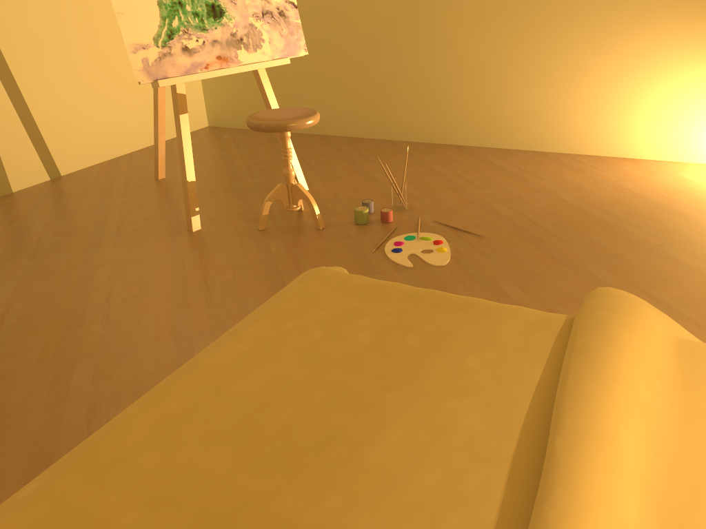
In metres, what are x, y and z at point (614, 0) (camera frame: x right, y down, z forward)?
(1.50, -1.51, 3.49)

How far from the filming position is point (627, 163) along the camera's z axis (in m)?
3.70

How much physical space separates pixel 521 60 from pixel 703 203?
146cm

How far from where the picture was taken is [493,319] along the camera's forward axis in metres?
1.35

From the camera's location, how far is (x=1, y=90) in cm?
372

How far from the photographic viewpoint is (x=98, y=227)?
323 centimetres

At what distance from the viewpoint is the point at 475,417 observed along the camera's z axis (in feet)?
3.49

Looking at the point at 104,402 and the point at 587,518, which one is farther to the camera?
the point at 104,402

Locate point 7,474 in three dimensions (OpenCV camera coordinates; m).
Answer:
(-0.90, 0.55, 1.60)

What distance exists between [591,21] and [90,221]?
308cm

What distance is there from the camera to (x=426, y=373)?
118 cm

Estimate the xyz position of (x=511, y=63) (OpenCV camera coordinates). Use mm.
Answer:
(1016, -1285, 3909)

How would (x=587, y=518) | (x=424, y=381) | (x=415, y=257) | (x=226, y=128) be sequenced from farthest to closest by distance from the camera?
(x=226, y=128) → (x=415, y=257) → (x=424, y=381) → (x=587, y=518)

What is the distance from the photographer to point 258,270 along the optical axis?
264 centimetres

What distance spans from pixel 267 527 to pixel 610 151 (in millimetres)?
3601

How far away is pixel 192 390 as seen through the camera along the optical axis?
1.18 metres

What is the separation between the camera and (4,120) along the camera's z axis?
12.4ft

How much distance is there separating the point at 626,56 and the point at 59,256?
3.29 metres

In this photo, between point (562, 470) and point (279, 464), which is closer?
point (562, 470)

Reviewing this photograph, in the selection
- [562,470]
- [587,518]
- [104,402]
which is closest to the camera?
[587,518]

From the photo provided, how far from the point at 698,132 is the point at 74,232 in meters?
3.53

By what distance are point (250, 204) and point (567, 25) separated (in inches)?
85.5

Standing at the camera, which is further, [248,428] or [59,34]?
[59,34]
